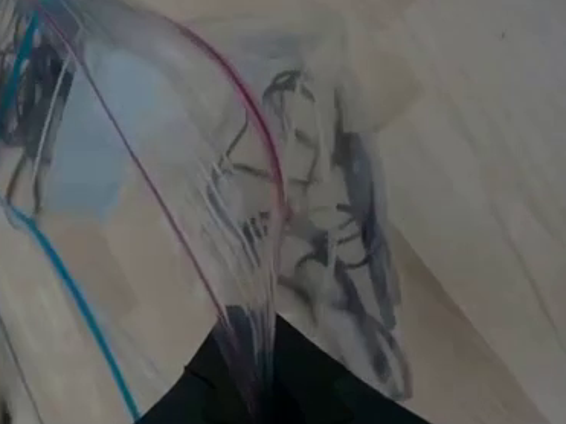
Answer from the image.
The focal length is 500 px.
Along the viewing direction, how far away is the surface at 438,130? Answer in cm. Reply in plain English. The photo places the surface at 438,130 at a depth of 21.8 cm.
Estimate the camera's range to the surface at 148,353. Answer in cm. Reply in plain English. From the viewpoint of this photo, the surface at 148,353 is 25.5 cm away.
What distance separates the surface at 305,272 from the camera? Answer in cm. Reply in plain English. From the lens, the surface at 305,272 is about 22.3 cm away.
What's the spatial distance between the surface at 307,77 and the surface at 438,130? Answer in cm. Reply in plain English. The distance separating the surface at 307,77 and the surface at 438,130 is roughly 6.3 cm.
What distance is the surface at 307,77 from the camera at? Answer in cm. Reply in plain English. The distance from the camera to the surface at 307,77 is 23.5 cm.
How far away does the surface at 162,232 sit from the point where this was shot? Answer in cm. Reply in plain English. The distance from the camera to the surface at 162,232 comes out to 25.6 cm.
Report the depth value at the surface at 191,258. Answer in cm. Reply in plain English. The surface at 191,258 appears at a camera distance of 25.0 cm.
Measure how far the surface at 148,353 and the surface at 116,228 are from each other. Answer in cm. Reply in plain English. The real-world distance between the surface at 148,353 and the surface at 116,228 is approximately 7.1 cm.
